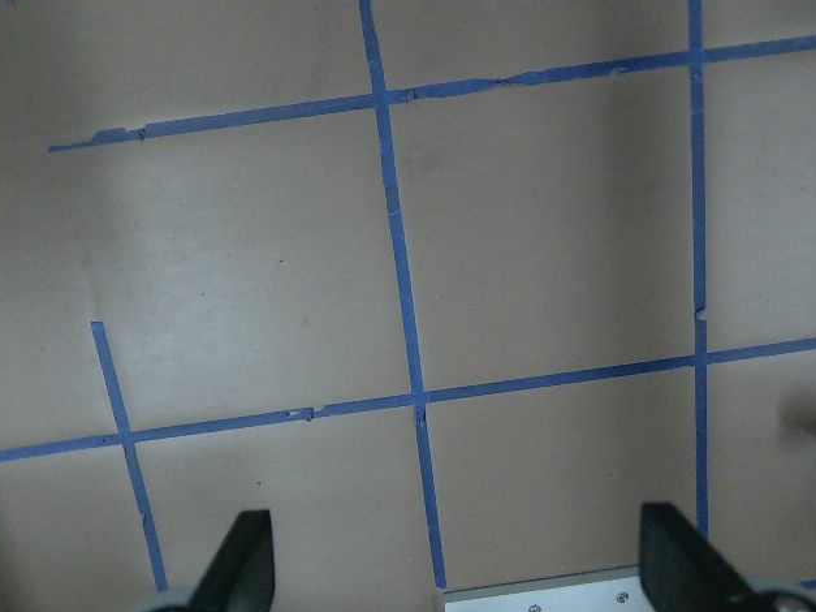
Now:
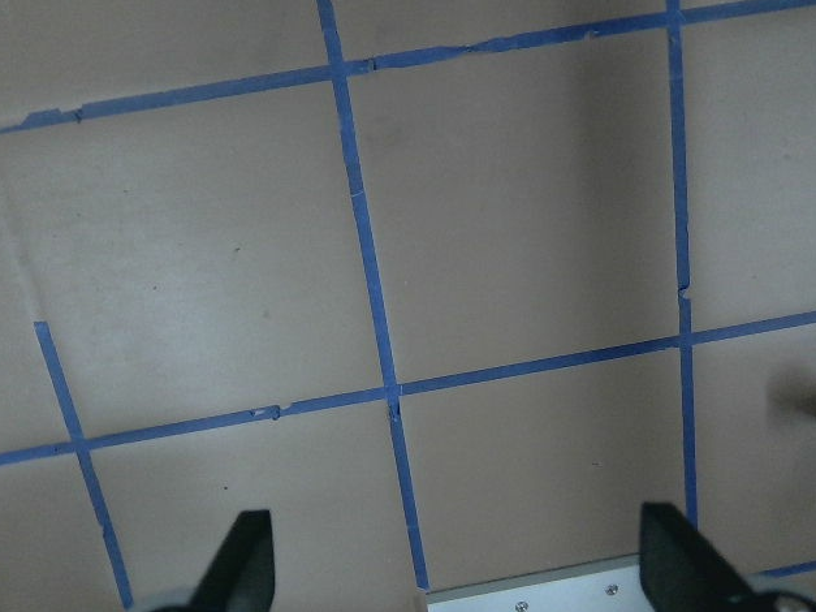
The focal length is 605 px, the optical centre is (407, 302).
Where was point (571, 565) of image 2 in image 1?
[584, 572]
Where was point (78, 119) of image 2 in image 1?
[141, 137]
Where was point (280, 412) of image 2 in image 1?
[313, 413]
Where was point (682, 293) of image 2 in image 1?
[698, 315]
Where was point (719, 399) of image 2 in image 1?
[731, 417]
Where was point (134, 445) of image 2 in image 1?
[177, 440]
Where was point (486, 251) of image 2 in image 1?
[512, 270]
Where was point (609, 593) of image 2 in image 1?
[620, 600]
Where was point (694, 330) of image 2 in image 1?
[709, 350]
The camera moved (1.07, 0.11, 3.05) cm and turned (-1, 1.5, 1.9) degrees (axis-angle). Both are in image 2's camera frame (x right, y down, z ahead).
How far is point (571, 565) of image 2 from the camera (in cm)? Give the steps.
Same point in image 1: (584, 572)
Lens distortion: small
Corrected for the turn = (584, 572) rotated by (1, -1.5, -1.9) degrees = (574, 552)
Parallax in y = 552 - 565 = -13 px
Pixels from centre = 552 - 302 = 250 px
Depth = (focal length · move down - pixels from centre · move ahead) / parallax = (605 · 0.11 - 250 · 3.05) / (-13) = (66.55 - 762.5) / (-13) = -695.95 / (-13) = 53.5 cm
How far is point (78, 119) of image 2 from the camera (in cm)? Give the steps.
Same point in image 1: (141, 137)
Lens distortion: small
Corrected for the turn = (141, 137) rotated by (1, -1.5, -1.9) degrees = (115, 133)
Parallax in x = 115 - 78 = 37 px
Pixels from centre = 115 - 407 = -292 px
Depth = (focal length · move right - pixels from centre · move ahead) / parallax = (605 · 1.07 - (-292) · 3.05) / 37 = (647.35 - (-890.6)) / 37 = 1537.95 / 37 = 41.6 cm
